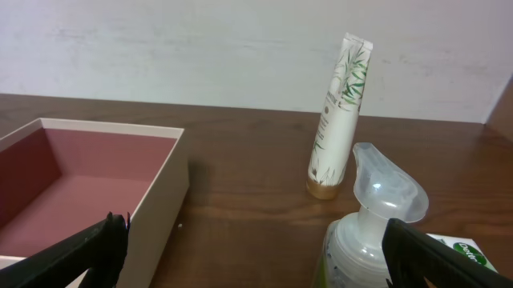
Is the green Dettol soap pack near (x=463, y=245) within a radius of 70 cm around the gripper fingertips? Yes
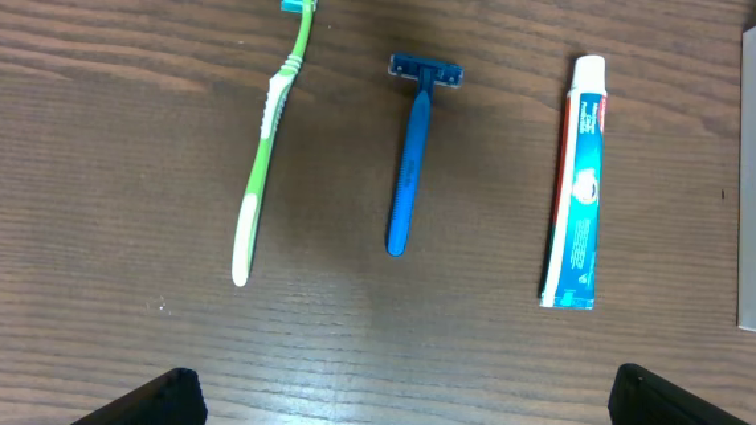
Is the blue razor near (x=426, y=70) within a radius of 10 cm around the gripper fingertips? No
